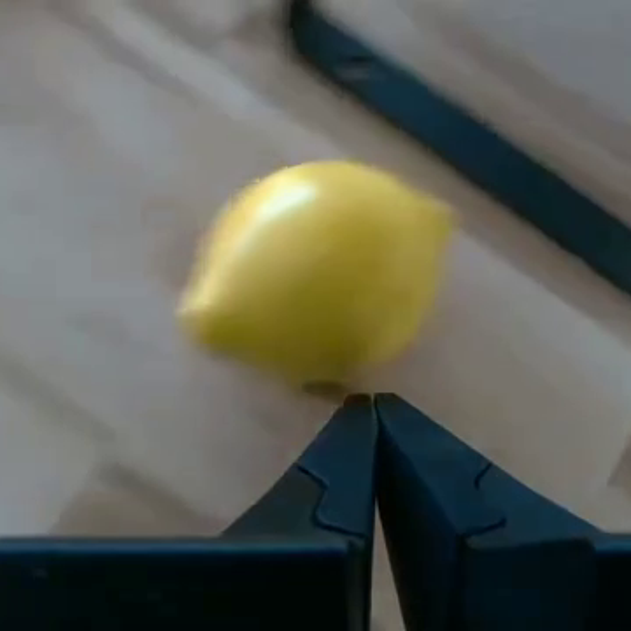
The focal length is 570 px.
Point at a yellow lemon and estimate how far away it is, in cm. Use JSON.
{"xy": [309, 295], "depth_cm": 10.1}
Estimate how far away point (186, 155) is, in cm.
14.5
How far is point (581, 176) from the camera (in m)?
0.150
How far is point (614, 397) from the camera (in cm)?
13.9
